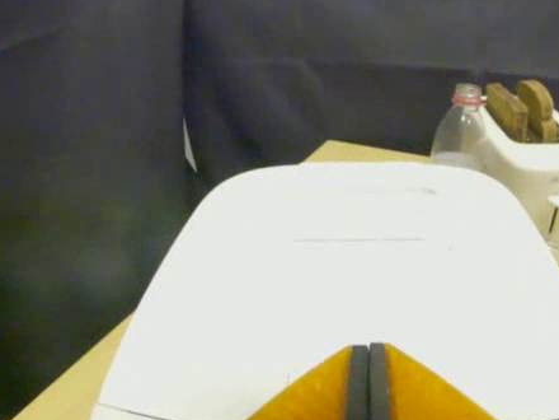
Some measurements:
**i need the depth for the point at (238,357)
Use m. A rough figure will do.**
0.19 m

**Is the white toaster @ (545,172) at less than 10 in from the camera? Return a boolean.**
False

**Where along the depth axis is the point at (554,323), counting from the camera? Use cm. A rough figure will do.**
17 cm

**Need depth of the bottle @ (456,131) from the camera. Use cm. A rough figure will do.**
43 cm

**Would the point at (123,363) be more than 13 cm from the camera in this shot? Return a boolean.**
True

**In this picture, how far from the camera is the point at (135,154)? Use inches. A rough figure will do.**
34 in

